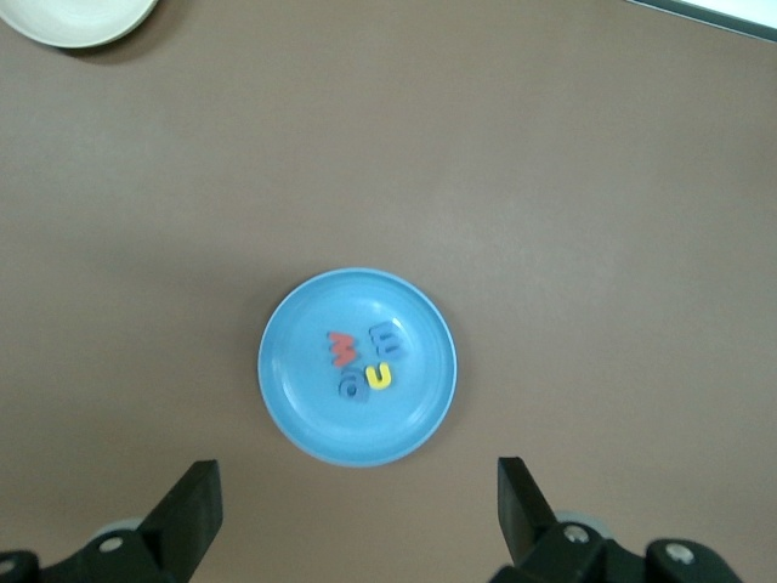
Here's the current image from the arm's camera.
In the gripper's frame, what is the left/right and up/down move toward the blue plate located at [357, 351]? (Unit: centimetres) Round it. 2 centimetres to the left and 4 centimetres down
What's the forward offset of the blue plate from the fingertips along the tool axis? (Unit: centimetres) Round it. 32 centimetres
